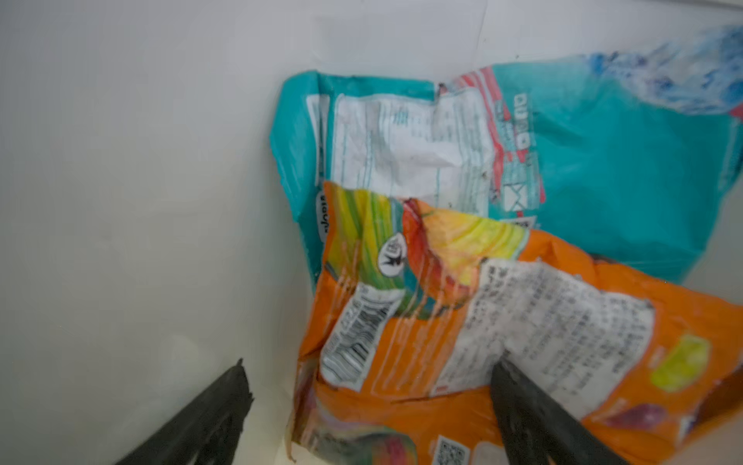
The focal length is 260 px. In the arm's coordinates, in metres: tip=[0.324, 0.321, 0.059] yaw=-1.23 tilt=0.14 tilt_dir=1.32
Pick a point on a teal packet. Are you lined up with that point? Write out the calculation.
Teal packet: pixel (603, 161)
Where the gripper would land: (371, 379)
Offset right in the image ~ 0.072 m
Offset up in the image ~ 0.070 m
Image right, in the arm's axes = (cos(yaw), sin(yaw)) = (cos(-1.23), sin(-1.23)) = (0.334, -0.942)
Image up, in the arm's axes = (-sin(yaw), cos(yaw)) = (0.942, 0.334)
Move = offset right * image right + offset up * image up = 0.072 * (0.334, -0.942) + 0.070 * (0.942, 0.334) = (0.090, -0.044) m
Goal = tip + move = (0.324, 0.321) + (0.090, -0.044) = (0.414, 0.277) m
Length of the move = sqrt(0.090**2 + (-0.044)**2) = 0.100 m
Lined up (within 0.02 m)? 0.100 >= 0.02, so no
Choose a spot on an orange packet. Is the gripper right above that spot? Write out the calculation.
Orange packet: pixel (502, 322)
Where the gripper would land: (371, 379)
Offset right in the image ~ 0.037 m
Offset up in the image ~ 0.033 m
Image right, in the arm's axes = (cos(yaw), sin(yaw)) = (cos(-1.23), sin(-1.23)) = (0.334, -0.942)
Image up, in the arm's axes = (-sin(yaw), cos(yaw)) = (0.942, 0.334)
Move = offset right * image right + offset up * image up = 0.037 * (0.334, -0.942) + 0.033 * (0.942, 0.334) = (0.043, -0.024) m
Goal = tip + move = (0.324, 0.321) + (0.043, -0.024) = (0.367, 0.297) m
Length of the move = sqrt(0.043**2 + (-0.024)**2) = 0.049 m
Lined up (within 0.02 m)? 0.049 >= 0.02, so no
